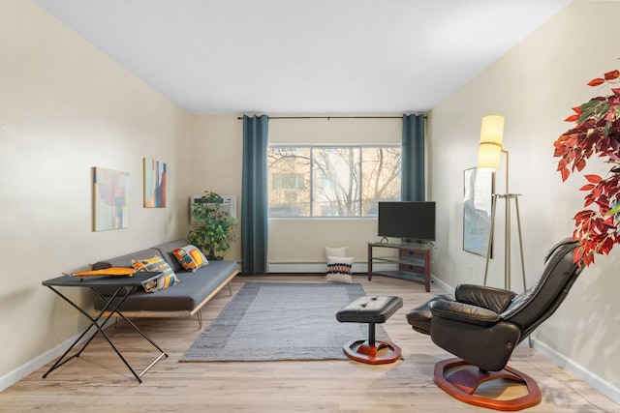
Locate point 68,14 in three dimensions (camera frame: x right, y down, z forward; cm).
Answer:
(-194, -154, 281)

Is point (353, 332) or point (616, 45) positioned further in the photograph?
point (353, 332)

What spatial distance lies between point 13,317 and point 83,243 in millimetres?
851

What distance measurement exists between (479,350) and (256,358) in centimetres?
166

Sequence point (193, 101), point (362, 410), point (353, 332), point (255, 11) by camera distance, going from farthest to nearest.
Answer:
point (193, 101), point (353, 332), point (255, 11), point (362, 410)

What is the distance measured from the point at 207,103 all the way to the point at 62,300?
342cm

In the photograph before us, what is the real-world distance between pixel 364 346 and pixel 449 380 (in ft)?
2.28

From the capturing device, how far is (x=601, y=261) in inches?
92.8

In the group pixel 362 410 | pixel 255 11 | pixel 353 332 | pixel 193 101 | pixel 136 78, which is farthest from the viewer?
pixel 193 101

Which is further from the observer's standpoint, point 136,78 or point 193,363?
point 136,78

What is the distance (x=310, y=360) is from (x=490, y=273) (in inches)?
88.4

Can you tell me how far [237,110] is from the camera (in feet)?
18.8

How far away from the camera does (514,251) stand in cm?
331

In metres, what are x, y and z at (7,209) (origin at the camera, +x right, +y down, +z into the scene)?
(-2.08, 0.02, 2.41)

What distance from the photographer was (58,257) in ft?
9.43

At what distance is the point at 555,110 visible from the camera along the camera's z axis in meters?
2.76

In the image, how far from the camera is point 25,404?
2193mm

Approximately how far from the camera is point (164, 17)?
112 inches

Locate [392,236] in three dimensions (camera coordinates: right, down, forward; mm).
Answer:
(1311, 475, 5547)

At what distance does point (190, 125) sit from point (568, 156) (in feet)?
18.3

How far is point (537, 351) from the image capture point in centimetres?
297

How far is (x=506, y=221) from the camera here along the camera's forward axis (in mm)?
3227

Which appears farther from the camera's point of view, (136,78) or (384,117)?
(384,117)
